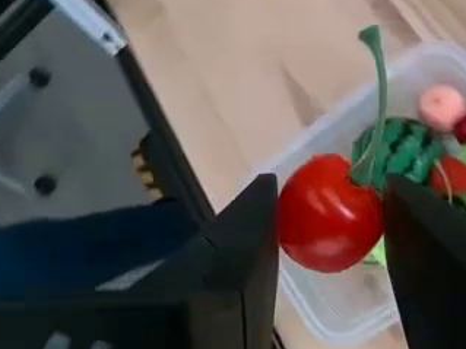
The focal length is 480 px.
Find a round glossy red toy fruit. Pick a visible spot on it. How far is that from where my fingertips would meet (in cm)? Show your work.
Where the fingertips would meet: at (337, 193), depth ≈ 10.9 cm
Round glossy red toy fruit: at (329, 208), depth ≈ 9.8 cm
Ahead = object depth - fingertip depth = 9.8 - 10.9 = -1.1 cm
Right of the fingertips ≈ -0.3 cm
Down from the fingertips ≈ 0.1 cm
Straight-line distance = sqrt(ahead^2 + right^2 + down^2) = sqrt((-1.1)^2 + (-0.3)^2 + 0.1^2) = 1.1 cm
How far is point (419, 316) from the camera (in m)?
0.080
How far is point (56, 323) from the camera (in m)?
0.035
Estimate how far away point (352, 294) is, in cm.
35.7
